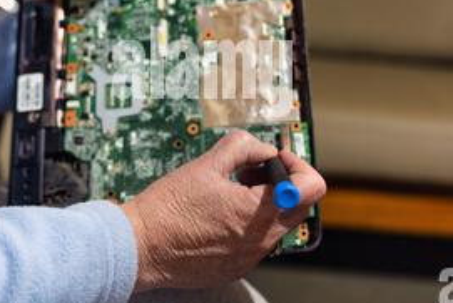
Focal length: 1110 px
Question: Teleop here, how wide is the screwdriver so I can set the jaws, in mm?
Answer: 16

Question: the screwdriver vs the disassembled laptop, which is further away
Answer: disassembled laptop

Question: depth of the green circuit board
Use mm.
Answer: 1001

